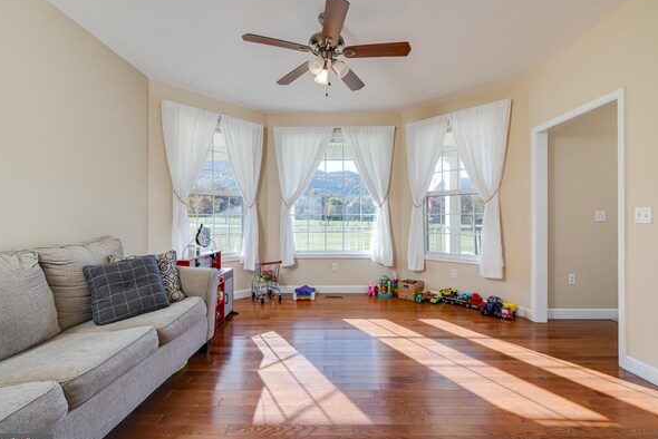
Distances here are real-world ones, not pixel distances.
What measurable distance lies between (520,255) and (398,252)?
5.26 feet

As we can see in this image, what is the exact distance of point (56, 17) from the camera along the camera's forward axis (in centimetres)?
230

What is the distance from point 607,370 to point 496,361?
2.50 ft

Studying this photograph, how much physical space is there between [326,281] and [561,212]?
3.11 metres

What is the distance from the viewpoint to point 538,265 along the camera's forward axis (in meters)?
3.16

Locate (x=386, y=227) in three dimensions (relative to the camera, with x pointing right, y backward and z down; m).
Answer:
(0.87, -4.37, 0.13)

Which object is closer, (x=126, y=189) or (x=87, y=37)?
(x=87, y=37)

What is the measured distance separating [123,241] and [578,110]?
4.55m

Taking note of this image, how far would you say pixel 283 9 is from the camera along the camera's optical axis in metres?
2.28

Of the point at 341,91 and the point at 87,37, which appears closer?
the point at 87,37

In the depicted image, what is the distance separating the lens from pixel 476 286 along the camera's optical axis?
12.3 feet

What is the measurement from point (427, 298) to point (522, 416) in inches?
94.3

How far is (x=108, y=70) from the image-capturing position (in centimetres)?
284

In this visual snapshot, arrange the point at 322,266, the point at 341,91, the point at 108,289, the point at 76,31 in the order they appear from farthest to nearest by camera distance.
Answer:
the point at 322,266 → the point at 341,91 → the point at 76,31 → the point at 108,289

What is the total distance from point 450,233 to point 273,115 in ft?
10.3

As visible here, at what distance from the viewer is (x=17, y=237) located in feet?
6.60

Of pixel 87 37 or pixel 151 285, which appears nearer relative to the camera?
pixel 151 285

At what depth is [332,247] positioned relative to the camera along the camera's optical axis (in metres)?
4.57

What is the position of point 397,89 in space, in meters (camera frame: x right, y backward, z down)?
(0.86, -3.62, -1.61)

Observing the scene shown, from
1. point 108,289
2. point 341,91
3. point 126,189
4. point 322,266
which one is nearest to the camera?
point 108,289

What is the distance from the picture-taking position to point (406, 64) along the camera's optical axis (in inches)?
119

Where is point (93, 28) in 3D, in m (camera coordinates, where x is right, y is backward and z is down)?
(-2.03, -2.54, -1.65)

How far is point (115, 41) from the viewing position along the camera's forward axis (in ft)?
8.95
